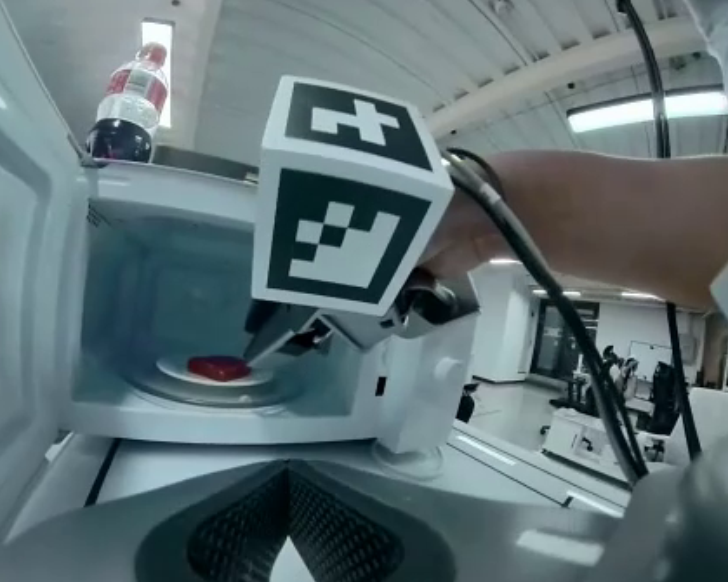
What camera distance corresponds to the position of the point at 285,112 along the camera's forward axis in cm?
8.1

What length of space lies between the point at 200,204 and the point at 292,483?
0.688ft

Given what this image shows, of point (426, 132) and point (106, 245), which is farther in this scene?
point (106, 245)

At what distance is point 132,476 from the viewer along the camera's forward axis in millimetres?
114

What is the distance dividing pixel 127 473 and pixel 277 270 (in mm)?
201

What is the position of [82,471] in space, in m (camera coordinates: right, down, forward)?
(-0.197, 0.127, 0.089)

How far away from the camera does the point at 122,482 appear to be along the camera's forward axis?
0.104m

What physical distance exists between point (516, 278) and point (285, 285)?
19.864 feet

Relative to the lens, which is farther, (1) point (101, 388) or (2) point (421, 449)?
(2) point (421, 449)

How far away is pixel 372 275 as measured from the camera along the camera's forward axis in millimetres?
108

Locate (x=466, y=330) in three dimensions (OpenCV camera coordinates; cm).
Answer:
(11.4, 4.1, 29.2)

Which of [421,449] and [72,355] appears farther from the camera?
[421,449]

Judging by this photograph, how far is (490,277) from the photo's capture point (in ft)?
17.645

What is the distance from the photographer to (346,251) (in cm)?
9.9

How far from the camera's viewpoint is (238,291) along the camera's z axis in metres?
0.448

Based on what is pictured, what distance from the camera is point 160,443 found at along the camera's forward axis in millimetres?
165

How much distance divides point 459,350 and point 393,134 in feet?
0.805
